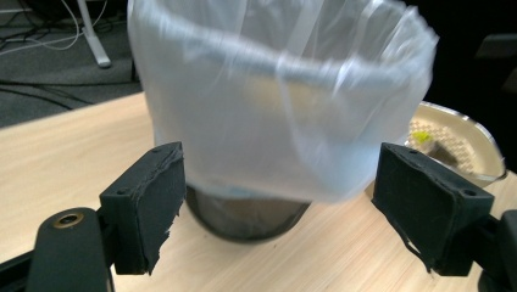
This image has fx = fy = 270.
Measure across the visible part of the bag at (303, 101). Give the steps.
Actual size ≈ 19.3 cm
Edge pixels: (146, 101), (420, 101)
Size in pixels = 420 − 146 = 274 px
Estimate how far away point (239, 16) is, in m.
0.309
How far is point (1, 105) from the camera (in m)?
1.281
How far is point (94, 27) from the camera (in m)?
1.926
